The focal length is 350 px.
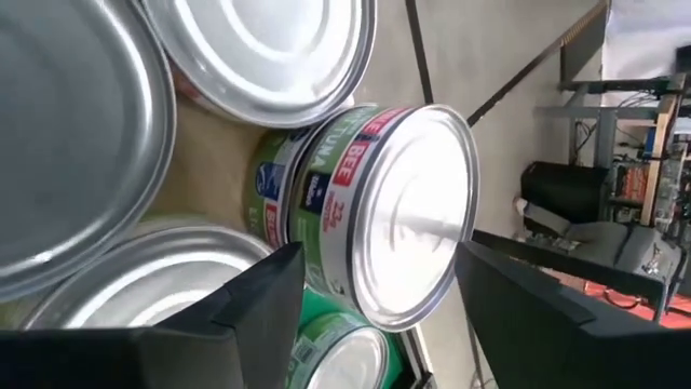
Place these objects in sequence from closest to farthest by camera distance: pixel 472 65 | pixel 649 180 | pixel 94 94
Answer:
1. pixel 94 94
2. pixel 472 65
3. pixel 649 180

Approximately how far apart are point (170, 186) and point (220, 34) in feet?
0.172

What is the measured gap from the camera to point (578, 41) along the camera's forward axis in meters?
3.161

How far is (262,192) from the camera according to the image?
129 millimetres

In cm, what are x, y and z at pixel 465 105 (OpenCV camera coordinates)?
(65.0, -50.8, 198.1)

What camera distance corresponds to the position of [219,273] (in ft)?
0.354

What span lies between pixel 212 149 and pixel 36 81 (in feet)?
0.192

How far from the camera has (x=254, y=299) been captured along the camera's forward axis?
0.068 metres

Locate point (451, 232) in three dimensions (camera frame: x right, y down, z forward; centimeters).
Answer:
(4.3, 1.6, 14.8)

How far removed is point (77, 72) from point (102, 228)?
0.036 meters

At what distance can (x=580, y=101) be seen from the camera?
2.947m

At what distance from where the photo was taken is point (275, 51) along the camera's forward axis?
0.108 meters

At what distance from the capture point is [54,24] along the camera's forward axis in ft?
0.234

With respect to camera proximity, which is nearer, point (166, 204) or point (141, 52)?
point (141, 52)

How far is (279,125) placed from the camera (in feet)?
0.373

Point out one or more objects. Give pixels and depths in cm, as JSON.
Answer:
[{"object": "green-labelled tuna tin", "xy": [377, 216], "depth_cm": 11.1}]

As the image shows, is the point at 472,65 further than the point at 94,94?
Yes

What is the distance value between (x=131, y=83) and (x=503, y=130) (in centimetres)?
259.7
